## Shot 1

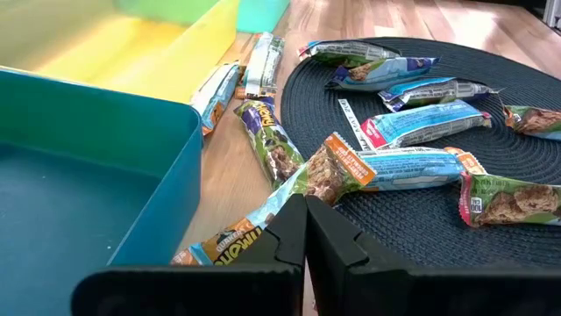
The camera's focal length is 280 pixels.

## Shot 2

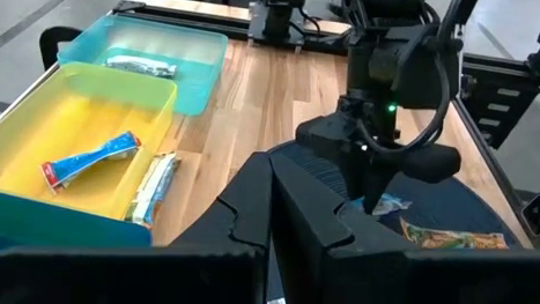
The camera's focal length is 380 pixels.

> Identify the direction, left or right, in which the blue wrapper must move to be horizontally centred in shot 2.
right
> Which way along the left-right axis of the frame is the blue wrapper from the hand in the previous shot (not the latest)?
right
